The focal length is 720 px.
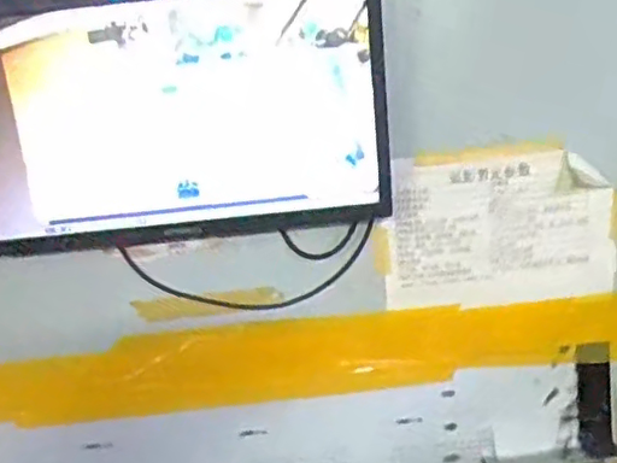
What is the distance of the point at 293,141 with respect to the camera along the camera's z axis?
0.838m

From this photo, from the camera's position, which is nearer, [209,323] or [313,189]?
[313,189]

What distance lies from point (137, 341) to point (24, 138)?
292mm

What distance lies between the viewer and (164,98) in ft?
2.641

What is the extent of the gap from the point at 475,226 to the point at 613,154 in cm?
19.6

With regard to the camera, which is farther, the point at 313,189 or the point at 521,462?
the point at 521,462

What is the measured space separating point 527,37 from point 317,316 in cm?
42.6

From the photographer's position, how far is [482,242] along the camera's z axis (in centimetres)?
90.6

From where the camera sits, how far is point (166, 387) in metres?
0.960

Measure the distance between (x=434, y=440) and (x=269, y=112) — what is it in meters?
0.483

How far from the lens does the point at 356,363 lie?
37.28 inches

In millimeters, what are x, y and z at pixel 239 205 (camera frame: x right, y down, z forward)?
(-83, -31, 870)

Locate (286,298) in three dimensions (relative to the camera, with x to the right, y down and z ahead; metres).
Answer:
(-0.029, 0.087, 0.930)

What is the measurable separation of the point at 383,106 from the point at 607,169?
309 millimetres

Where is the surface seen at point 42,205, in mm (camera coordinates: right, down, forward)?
(-307, -30, 837)

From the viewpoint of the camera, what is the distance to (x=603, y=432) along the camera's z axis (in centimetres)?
94.5

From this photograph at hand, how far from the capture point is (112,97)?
80.0 cm

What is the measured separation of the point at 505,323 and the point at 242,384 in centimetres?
35.5

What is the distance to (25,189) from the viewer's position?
0.859 metres

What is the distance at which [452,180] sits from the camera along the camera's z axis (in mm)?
880

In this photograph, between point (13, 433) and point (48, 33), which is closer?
point (48, 33)
